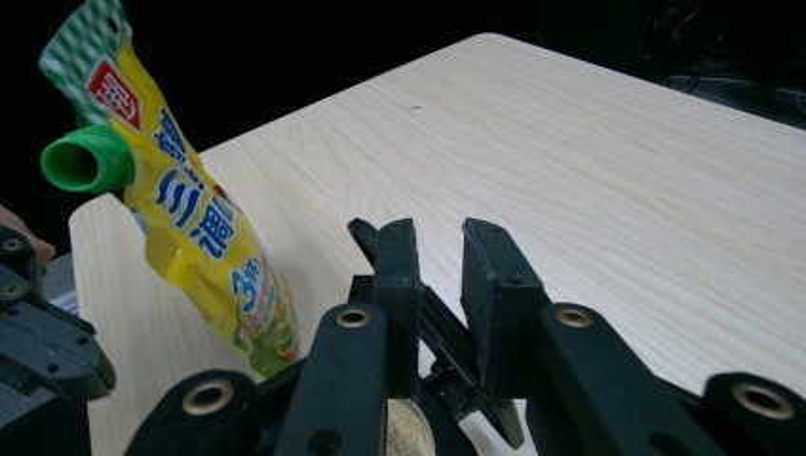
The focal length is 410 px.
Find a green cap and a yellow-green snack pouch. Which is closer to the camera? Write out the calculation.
Green cap: at (82, 160), depth ≈ 12.9 cm
Yellow-green snack pouch: at (204, 236), depth ≈ 18.6 cm
Depths: 12.9 < 18.6
Answer: green cap
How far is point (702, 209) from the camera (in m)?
0.321
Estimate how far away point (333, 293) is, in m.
0.310
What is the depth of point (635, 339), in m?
0.255
